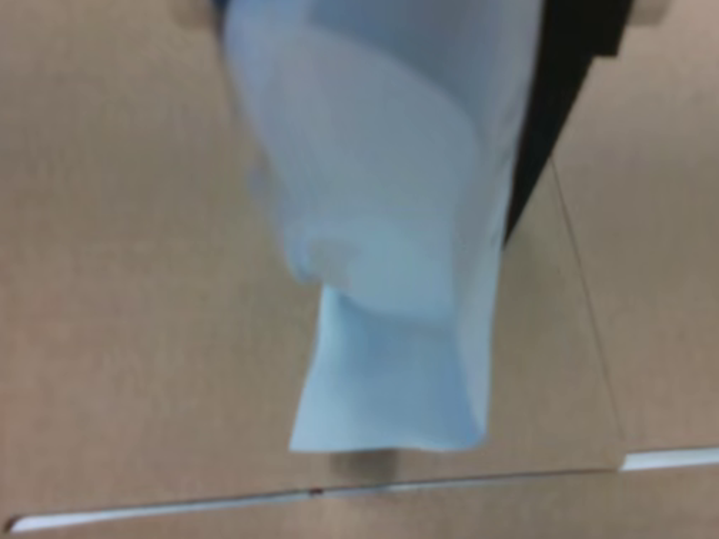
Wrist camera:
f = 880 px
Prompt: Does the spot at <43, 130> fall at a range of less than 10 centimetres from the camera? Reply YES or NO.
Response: NO.

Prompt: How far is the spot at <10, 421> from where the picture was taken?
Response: 12.1 centimetres.

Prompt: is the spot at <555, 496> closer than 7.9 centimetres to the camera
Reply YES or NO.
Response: NO.

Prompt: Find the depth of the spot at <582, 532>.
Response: 11.9 centimetres.

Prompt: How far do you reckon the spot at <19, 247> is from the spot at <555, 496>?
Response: 8.6 centimetres.

